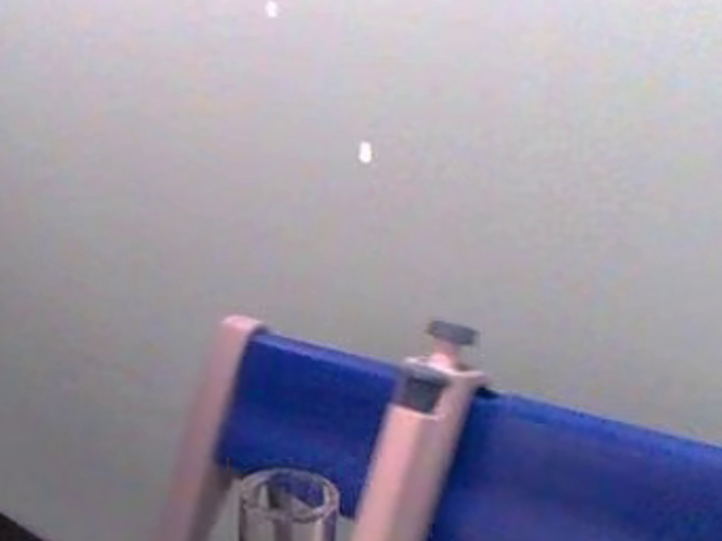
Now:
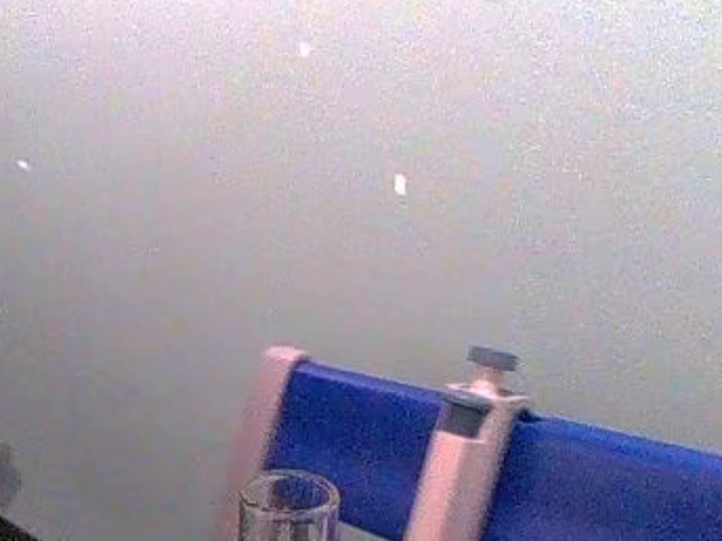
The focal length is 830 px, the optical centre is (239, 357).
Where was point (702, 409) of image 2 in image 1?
[661, 389]
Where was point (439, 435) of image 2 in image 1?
[395, 409]
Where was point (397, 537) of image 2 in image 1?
[350, 513]
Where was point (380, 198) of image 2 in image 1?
[344, 166]
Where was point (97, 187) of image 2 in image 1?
[55, 147]
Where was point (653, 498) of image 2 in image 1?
[610, 478]
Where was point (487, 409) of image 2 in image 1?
[444, 385]
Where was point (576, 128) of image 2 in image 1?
[545, 99]
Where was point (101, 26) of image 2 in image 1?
out of view
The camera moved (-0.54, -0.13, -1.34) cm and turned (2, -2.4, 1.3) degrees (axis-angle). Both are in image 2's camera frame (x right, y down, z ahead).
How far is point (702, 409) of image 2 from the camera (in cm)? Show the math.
Match in image 1: (661, 389)
Lens distortion: small
Corrected for the turn = (661, 389) rotated by (-2, 2.4, -1.3) degrees = (708, 409)
Shift in x = 708 − 702 = 6 px, too small to triangulate
Depth by eye ≈ 38.1 cm
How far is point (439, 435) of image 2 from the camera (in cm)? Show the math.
Match in image 1: (395, 409)
Lens distortion: small
Corrected for the turn = (395, 409) rotated by (-2, 2.4, -1.3) degrees = (433, 435)
Shift in x = 433 − 439 = -6 px, too small to triangulate
Depth by eye ≈ 31.6 cm
